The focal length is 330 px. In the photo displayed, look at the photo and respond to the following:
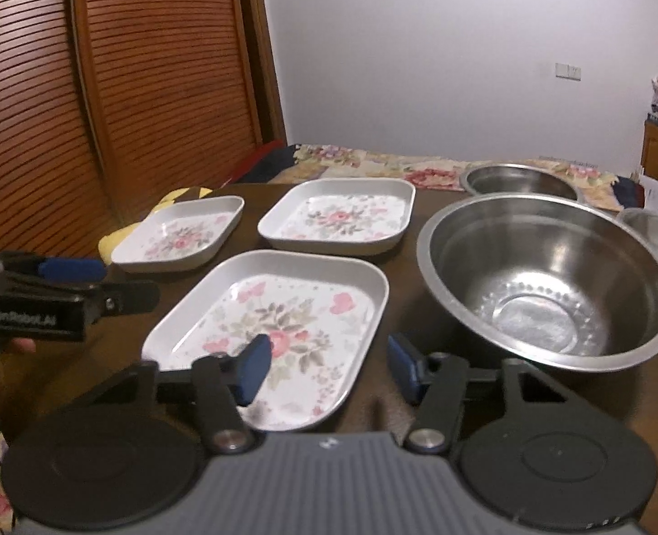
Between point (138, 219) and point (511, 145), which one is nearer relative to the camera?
point (138, 219)

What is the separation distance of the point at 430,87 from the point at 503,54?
0.53 metres

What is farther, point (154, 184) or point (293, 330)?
point (154, 184)

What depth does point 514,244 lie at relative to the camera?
228 mm

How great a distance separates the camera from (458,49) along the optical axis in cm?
159.5

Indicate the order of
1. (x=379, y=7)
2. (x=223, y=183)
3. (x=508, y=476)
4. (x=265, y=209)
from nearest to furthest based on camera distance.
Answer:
1. (x=508, y=476)
2. (x=265, y=209)
3. (x=223, y=183)
4. (x=379, y=7)

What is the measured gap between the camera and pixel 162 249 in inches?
14.15

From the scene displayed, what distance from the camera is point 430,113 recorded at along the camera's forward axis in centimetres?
191.5

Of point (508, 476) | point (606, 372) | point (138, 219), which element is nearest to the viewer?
point (508, 476)

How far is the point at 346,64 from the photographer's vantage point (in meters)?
1.93

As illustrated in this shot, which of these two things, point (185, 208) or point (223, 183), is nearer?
point (185, 208)

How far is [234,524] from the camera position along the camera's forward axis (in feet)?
0.12

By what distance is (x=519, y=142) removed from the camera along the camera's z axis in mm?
1761

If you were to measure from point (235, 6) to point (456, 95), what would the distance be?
4.592ft

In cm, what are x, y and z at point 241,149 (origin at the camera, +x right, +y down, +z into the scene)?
(-35.1, -47.5, 126.1)

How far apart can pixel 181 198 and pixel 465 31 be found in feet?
6.22

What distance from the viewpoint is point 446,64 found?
1.68m

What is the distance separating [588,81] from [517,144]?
26.66 inches

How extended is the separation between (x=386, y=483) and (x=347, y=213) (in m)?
0.33

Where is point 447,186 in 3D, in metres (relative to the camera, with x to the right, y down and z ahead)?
(0.414, -0.283, 1.102)

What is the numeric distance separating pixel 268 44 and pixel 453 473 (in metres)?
2.53

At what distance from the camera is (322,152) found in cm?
146.3

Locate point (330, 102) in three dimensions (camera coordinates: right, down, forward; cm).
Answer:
(1.2, -114.5, 213.6)
